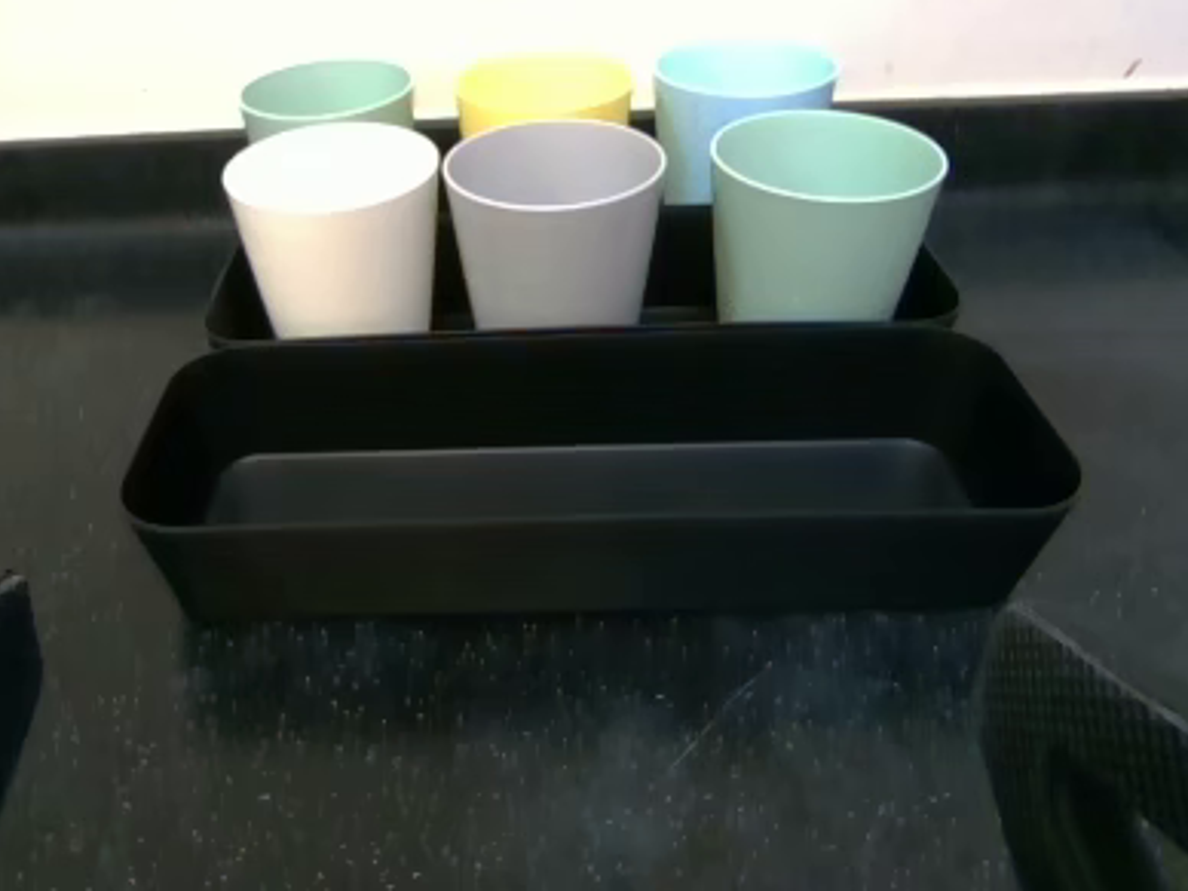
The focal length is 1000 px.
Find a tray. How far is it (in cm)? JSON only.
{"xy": [727, 466], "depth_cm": 33.2}
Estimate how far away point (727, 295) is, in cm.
35.3
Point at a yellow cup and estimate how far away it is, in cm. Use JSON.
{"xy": [555, 84], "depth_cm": 41.7}
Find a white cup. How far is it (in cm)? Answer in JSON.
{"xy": [316, 169], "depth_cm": 36.2}
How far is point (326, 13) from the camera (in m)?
0.461
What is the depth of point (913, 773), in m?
0.237
